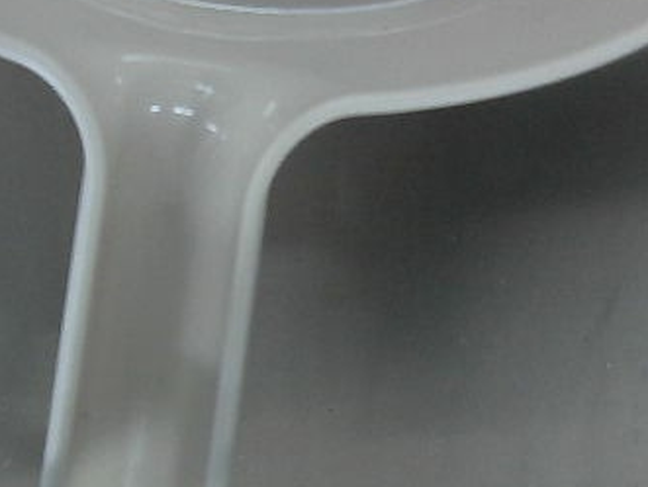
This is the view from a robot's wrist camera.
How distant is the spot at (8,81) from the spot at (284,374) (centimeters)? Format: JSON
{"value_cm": 9.7}

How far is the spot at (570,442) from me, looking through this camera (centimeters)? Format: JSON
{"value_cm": 24.6}

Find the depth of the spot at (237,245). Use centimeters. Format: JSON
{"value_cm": 17.8}

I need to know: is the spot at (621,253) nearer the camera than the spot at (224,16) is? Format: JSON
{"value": false}

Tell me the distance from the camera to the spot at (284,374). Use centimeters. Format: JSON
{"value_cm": 23.1}

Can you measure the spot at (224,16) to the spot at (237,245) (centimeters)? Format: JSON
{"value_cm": 5.5}

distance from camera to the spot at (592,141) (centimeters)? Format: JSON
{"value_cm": 22.4}

